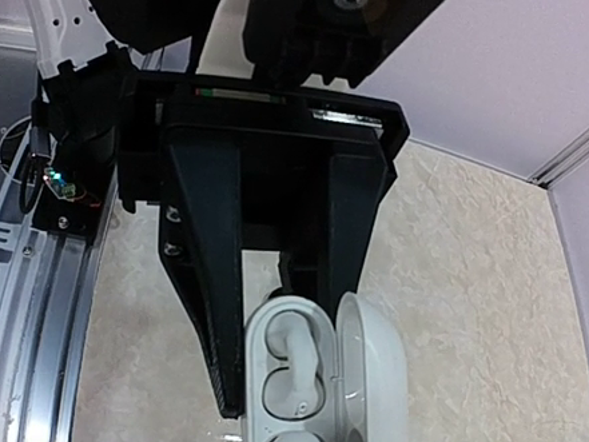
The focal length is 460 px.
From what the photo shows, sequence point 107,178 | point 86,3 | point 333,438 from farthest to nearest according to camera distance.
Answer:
point 107,178, point 86,3, point 333,438

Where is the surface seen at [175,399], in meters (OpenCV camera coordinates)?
(-0.110, 0.162, 0.385)

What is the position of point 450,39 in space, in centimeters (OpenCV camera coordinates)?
(21.6, -25.6, 57.9)

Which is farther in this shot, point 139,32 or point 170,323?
point 170,323

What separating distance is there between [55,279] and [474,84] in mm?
625

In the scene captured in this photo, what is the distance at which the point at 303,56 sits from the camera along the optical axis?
4.17 inches

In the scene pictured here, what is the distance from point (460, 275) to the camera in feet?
1.91

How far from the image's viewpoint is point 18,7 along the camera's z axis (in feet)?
1.67

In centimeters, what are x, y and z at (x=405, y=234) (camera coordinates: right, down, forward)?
(14.4, 1.7, 58.3)

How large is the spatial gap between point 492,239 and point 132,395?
53.5cm

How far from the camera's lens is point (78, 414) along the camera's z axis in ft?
1.13

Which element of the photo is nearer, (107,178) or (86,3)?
(86,3)

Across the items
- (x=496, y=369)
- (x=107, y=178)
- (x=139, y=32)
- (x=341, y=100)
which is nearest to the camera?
(x=341, y=100)

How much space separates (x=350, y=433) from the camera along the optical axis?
0.325ft

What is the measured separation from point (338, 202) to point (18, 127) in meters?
0.48

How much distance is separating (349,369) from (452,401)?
17.69 inches

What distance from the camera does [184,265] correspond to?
0.15m

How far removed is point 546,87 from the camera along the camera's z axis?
63.6 centimetres

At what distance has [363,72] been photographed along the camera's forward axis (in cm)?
11.3

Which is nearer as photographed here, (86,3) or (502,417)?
(86,3)

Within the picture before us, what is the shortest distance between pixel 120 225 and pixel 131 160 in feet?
1.08

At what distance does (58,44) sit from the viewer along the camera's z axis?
320mm
